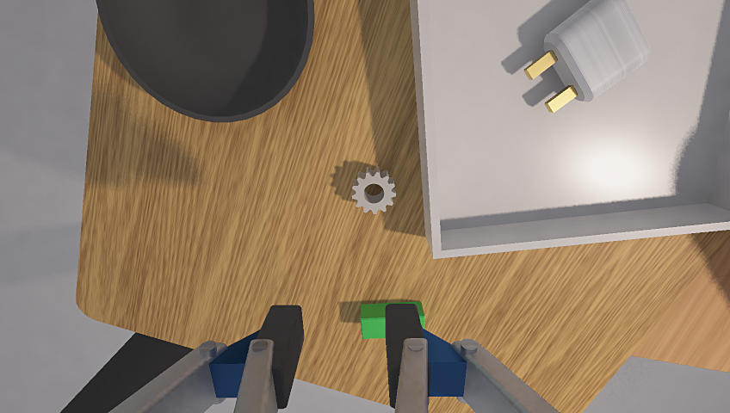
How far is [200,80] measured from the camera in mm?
185

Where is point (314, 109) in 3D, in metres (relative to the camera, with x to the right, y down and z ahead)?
(-0.030, -0.057, 0.197)

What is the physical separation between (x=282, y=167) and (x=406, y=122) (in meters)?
0.08

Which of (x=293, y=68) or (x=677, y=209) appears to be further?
(x=677, y=209)

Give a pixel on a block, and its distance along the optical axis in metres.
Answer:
(377,319), 0.228 metres

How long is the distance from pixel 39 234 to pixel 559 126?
1.34 metres

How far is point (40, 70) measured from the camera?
32.47 inches

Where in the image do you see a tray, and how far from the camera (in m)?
(576, 151), 0.200 m

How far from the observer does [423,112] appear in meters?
0.17

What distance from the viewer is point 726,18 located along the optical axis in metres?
0.17

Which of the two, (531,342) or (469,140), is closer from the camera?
(469,140)

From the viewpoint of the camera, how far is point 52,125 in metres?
0.87

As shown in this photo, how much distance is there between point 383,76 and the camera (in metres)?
0.19

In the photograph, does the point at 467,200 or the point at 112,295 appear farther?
the point at 112,295

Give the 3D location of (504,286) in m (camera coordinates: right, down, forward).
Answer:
(0.099, 0.057, 0.237)

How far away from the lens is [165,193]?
21.7cm

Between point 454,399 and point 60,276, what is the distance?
1.27 m

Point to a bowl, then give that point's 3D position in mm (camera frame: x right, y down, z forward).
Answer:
(212, 52), at (-84, -85, 183)

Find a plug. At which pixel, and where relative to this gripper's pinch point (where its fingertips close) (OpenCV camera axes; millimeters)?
(592,51), offset (119, -117, 45)

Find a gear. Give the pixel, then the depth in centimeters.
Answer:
(374,200), 20.7 centimeters

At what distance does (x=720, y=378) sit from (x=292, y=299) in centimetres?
161.3

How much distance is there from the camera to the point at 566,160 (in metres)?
0.20
